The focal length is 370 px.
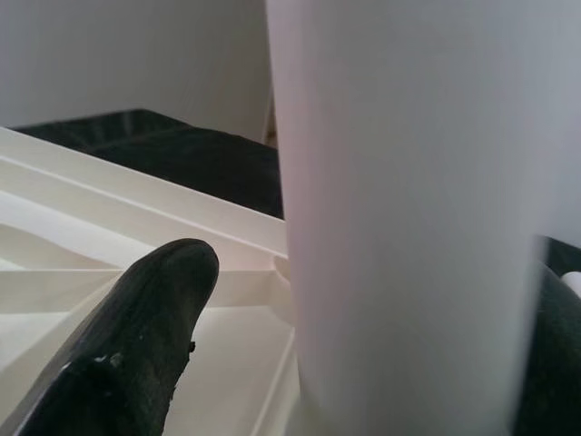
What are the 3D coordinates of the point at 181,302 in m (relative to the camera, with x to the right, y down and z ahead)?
(-0.023, 0.019, 0.078)

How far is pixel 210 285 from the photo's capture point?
101 mm

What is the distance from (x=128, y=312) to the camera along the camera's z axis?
6.3 centimetres

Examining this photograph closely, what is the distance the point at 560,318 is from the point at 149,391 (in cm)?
7.1

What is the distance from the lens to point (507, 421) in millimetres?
65

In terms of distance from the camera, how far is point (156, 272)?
74 millimetres

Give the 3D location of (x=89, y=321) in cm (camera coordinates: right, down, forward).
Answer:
(-3.5, 1.9, 6.4)

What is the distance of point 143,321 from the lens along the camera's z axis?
64 millimetres

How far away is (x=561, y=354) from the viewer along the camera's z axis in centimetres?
5.8

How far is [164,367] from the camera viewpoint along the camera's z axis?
71 mm

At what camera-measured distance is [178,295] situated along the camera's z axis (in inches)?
3.04

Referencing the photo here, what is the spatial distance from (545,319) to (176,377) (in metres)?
0.07

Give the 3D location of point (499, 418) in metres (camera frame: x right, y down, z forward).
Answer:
(0.038, 0.036, 0.065)

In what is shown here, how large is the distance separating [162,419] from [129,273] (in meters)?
0.03

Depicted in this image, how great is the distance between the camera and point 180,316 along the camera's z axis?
0.255 feet
